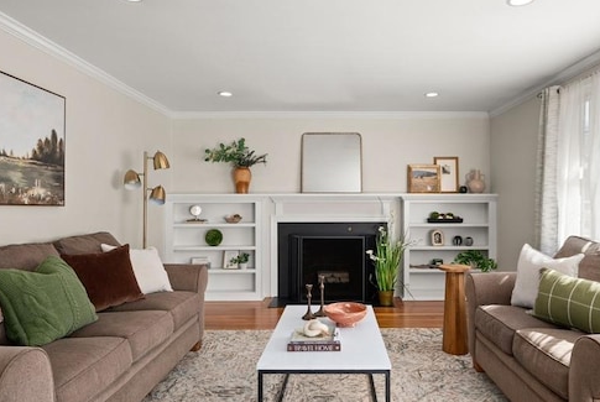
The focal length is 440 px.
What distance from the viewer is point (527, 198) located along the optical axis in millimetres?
4651

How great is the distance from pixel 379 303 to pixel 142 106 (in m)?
3.59

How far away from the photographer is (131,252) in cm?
348

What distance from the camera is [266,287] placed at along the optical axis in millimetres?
5617

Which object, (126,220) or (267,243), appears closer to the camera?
(126,220)

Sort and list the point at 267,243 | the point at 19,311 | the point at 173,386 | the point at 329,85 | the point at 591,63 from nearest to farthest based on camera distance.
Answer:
1. the point at 19,311
2. the point at 173,386
3. the point at 591,63
4. the point at 329,85
5. the point at 267,243

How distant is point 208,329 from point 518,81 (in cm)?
392

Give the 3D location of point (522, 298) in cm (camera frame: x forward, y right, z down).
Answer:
(288, 153, 67)

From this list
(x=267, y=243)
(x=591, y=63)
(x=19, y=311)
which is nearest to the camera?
(x=19, y=311)

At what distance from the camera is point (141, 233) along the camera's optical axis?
5.07 meters

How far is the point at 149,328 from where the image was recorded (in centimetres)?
258

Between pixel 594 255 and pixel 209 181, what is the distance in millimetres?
4415

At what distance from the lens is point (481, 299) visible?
3.09 metres

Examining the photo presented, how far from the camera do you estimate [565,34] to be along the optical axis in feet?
10.2

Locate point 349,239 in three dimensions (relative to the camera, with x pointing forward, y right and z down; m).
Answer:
(5.56, 0.64, 0.50)

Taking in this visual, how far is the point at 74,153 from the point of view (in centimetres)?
376

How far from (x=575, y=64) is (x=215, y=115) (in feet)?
13.3

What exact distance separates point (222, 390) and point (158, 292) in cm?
98

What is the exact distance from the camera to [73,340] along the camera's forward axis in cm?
222

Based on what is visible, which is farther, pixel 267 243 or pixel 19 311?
pixel 267 243

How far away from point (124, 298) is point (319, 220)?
297 cm

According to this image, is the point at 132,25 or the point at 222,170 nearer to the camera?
the point at 132,25

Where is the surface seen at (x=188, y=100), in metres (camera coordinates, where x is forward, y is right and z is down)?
(5.25, -1.29, -1.16)
